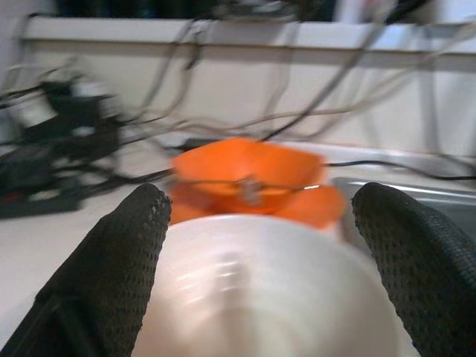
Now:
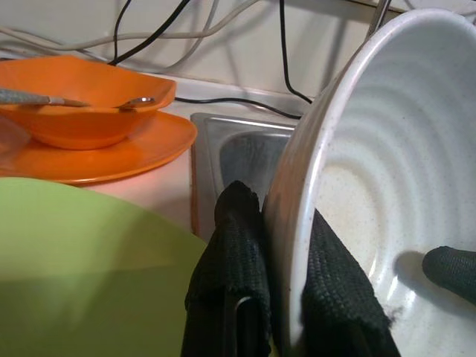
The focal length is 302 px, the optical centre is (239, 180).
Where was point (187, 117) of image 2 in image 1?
[330, 184]
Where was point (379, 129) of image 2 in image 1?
out of view
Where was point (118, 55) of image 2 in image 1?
[271, 130]
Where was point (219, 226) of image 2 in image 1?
on the gripper
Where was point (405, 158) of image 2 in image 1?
out of view
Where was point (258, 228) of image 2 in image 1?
on the gripper
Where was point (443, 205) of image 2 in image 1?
out of view
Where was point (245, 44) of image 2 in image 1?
[383, 111]
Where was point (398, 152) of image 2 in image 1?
out of view
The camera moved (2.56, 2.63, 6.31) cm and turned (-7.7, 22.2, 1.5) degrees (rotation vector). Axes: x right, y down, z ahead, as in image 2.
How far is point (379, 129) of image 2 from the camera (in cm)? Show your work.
In image 1: out of view, so can't triangulate
Estimated depth: about 14.4 cm
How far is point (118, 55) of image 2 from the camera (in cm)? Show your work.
In image 1: (271, 130)
Lens distortion: small
Corrected for the turn = (271, 130) rotated by (7.7, -22.2, -1.5) degrees = (148, 85)
Shift in x = 148 - 118 = 30 px
Pixels from centre = 148 - 239 = -91 px
Depth = (focal length * move right - pixels from centre * move ahead) / shift = (302 * 2.56 - (-91) * 6.31) / 30 = (773.12 - (-574.21)) / 30 = 1347.33 / 30 = 44.9 cm
